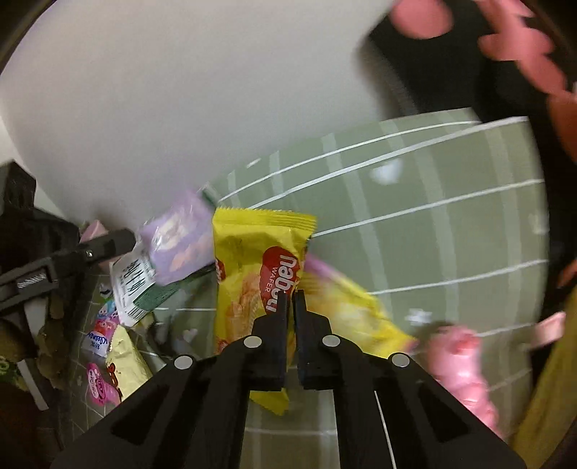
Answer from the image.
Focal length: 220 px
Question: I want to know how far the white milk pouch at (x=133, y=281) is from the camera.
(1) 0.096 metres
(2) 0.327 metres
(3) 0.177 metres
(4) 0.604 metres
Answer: 3

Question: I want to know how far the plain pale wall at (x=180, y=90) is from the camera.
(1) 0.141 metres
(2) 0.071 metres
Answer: 1

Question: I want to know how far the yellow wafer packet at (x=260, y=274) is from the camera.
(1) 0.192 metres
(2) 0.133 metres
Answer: 2

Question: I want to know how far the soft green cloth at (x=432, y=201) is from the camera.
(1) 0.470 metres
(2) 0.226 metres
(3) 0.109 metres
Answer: 3

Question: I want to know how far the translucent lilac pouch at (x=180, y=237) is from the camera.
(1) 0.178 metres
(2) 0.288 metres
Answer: 1

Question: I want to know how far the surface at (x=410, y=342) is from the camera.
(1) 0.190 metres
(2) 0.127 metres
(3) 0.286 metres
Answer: 2

